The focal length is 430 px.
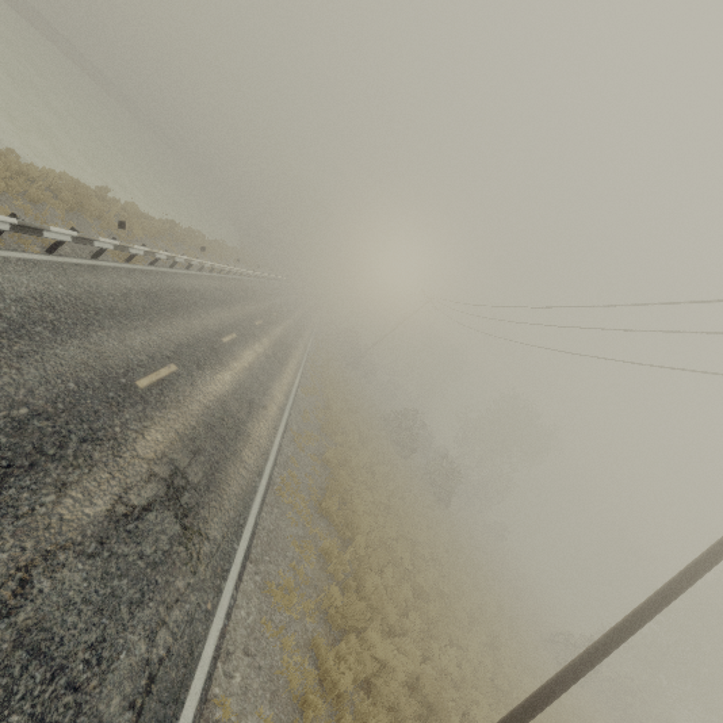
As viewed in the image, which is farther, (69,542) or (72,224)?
(72,224)

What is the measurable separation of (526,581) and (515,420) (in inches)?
639

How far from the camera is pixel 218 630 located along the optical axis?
651cm

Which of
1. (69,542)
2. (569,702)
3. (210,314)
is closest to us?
(69,542)

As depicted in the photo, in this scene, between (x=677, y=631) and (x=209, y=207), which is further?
(x=209, y=207)

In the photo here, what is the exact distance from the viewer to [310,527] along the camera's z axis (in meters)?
11.9

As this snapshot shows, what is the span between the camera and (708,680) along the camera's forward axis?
29.8 meters

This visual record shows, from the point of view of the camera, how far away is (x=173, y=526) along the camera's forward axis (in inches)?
283

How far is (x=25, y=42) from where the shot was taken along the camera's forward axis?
3418 centimetres

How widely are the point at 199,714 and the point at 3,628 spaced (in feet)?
8.29

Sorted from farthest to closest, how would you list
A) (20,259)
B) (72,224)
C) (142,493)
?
(72,224)
(20,259)
(142,493)

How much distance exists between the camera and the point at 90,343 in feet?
29.4

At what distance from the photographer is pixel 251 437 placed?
1237 centimetres

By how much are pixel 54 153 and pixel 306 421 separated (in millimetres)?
15877

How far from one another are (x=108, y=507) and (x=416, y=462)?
33.4 m

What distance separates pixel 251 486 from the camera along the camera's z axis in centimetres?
1040

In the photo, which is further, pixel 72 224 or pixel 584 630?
pixel 584 630

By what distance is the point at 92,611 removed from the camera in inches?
201

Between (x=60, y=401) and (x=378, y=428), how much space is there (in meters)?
28.8

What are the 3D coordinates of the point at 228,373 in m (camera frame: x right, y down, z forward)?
(-4.34, 0.37, 14.48)
